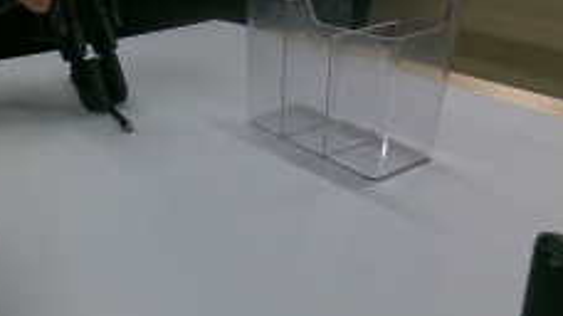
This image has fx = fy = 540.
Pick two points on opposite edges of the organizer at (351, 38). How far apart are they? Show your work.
True size ≈ 12.9 cm
Opposite edges: (250, 64), (443, 90)
Size in the image = √((443 − 250)² + (90 − 64)²) = 195 px
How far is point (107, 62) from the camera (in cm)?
43.4
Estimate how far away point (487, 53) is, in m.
1.464
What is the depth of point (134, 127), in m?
0.413
